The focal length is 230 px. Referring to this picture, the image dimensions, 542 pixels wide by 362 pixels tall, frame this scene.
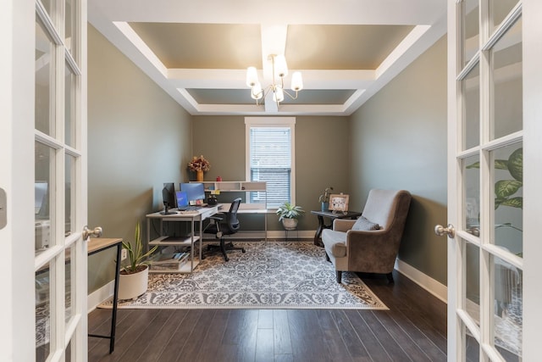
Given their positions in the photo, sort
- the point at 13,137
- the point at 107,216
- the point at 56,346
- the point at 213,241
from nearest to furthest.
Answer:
1. the point at 13,137
2. the point at 56,346
3. the point at 107,216
4. the point at 213,241

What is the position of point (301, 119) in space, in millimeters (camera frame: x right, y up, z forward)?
(615, 1212, 4562)

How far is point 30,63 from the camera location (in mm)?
489

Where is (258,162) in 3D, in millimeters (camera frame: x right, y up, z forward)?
(-248, 376, 4629)

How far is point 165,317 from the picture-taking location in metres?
1.92

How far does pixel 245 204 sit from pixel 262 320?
278 centimetres

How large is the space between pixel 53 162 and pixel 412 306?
2665 mm

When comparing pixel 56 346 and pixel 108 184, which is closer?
pixel 56 346

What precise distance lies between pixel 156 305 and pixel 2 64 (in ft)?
7.28

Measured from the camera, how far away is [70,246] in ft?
2.69

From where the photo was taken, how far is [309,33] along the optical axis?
7.46 ft

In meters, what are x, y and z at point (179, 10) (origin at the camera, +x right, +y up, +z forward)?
(-0.71, 1.33, 1.79)

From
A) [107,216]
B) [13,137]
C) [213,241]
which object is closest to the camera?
[13,137]

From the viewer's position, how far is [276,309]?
201 cm

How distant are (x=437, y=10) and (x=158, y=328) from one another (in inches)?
129

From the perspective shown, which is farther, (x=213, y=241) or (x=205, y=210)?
(x=213, y=241)

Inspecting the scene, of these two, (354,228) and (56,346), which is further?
(354,228)

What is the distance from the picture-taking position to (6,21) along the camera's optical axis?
0.42 m

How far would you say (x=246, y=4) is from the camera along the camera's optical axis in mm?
1752

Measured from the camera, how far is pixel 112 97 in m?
2.25

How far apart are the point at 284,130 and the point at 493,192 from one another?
4025mm

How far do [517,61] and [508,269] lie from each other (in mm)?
589

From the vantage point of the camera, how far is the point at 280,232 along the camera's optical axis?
4535 millimetres
